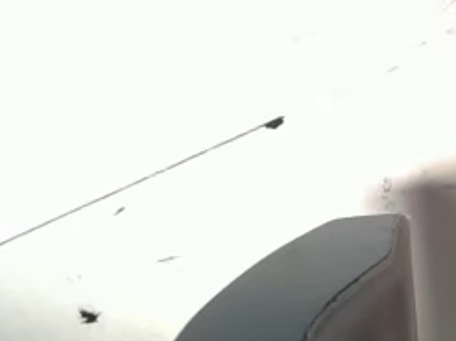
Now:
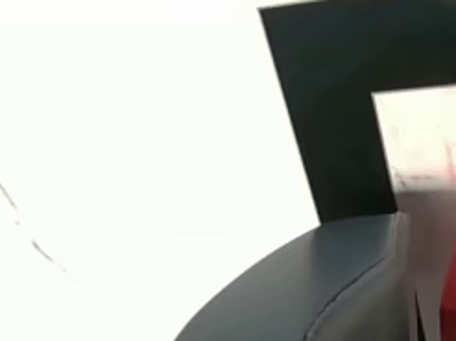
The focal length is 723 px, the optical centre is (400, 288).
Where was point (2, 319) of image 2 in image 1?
[1, 53]
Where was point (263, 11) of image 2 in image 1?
out of view
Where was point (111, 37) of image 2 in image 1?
out of view
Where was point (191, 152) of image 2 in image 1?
out of view
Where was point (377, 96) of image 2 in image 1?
out of view
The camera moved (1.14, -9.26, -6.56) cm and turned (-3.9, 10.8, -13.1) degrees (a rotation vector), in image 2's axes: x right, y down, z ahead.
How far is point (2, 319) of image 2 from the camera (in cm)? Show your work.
Match in image 1: (1, 53)
Lens distortion: too large to triangulate
Depth by eye: about 20.1 cm
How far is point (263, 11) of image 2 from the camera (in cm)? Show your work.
Match in image 1: out of view, so can't triangulate
Depth by eye: about 13.2 cm
